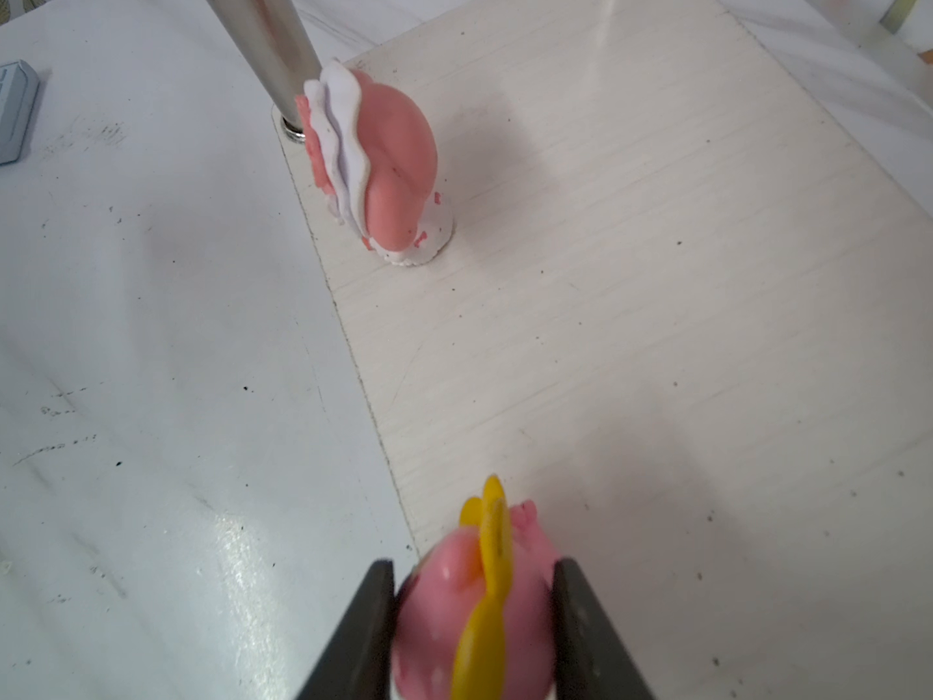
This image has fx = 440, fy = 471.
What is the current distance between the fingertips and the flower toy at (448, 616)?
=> roughly 21 mm
